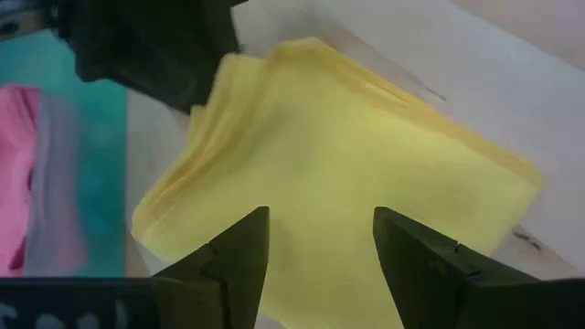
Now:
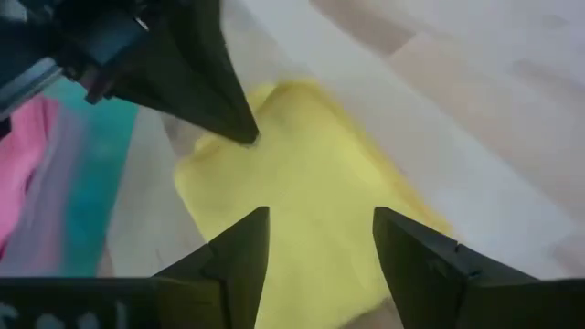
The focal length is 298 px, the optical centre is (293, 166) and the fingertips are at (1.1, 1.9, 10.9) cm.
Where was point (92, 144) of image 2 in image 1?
[88, 130]
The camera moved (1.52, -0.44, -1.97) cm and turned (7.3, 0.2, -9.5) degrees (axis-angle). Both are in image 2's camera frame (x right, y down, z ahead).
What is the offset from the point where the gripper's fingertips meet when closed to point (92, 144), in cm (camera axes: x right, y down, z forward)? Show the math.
Match in image 1: (88, 130)
Lens distortion: small
Without the rotation = (88, 130) rotated by (-7.3, -0.2, 9.5) degrees = (95, 135)
Parallax in y = 135 − 144 = -9 px, too small to triangulate
Estimated depth ≈ 28.0 cm
Right of the camera ≈ -19.1 cm
Down from the camera ≈ -2.1 cm
From the fingertips = (right, down, depth) − fingertips = (-19.1, -2.1, 28.0) − (1.1, 1.9, 10.9) = (-20.2, -4.0, 17.1) cm
Between the fingers? no
